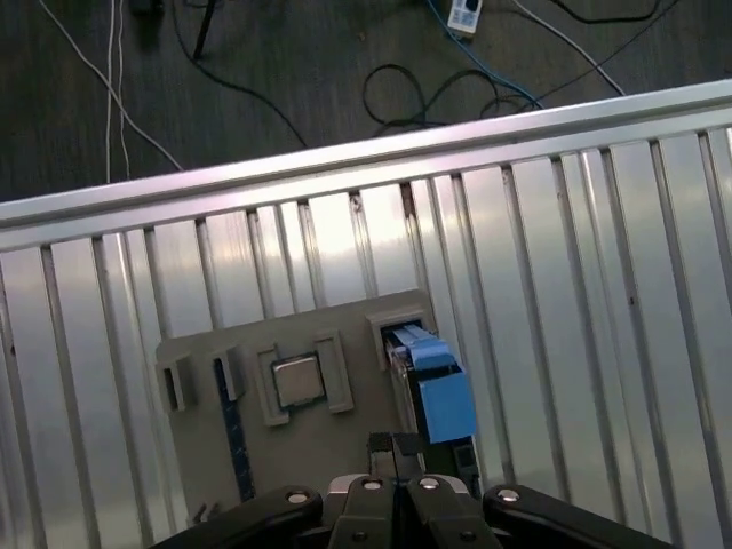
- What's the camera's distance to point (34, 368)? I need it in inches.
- about 13.5 in
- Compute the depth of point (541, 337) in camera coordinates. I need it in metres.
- about 0.354 m
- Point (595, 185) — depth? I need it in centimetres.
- about 35.4 cm
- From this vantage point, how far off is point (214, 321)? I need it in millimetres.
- about 348 mm
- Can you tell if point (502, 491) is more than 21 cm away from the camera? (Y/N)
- N
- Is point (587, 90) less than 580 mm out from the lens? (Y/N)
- N
